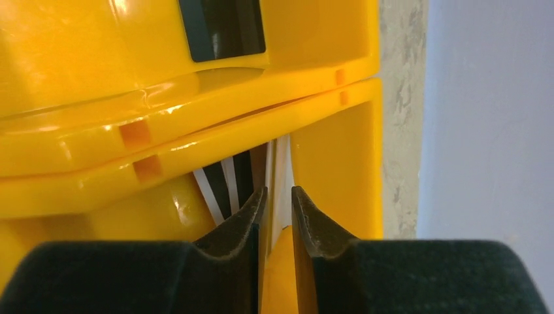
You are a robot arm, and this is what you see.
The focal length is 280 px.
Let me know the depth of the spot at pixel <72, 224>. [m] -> 0.128 metres
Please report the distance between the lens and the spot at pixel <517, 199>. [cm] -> 35.9 centimetres
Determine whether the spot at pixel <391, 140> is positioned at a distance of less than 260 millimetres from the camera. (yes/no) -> no
